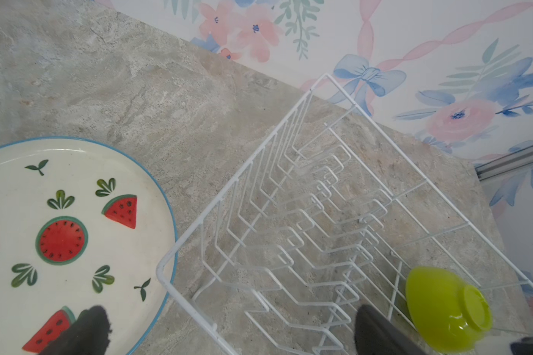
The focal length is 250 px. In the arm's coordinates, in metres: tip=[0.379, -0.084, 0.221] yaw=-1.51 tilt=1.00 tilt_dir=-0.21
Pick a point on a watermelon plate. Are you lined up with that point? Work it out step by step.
Watermelon plate: at (24, 247)
Where the gripper would land if lowered vertically: (160, 319)
Error right in the picture: about -0.120 m
Error up in the picture: about 0.053 m
Picture right, in the arm's axes = (cos(yaw), sin(yaw)) = (cos(-1.51), sin(-1.51)) = (0.061, -0.998)
Picture up, in the arm's axes = (-sin(yaw), cos(yaw)) = (0.998, 0.061)
Move = error right * picture right + error up * picture up = -0.120 * (0.061, -0.998) + 0.053 * (0.998, 0.061) = (0.046, 0.123) m
New position = tip + move = (0.379, -0.084) + (0.046, 0.123) = (0.425, 0.039) m
Distance to move = sqrt(0.046^2 + 0.123^2) = 0.131 m
Lined up (within 0.02 m)? 0.131 >= 0.02, so no
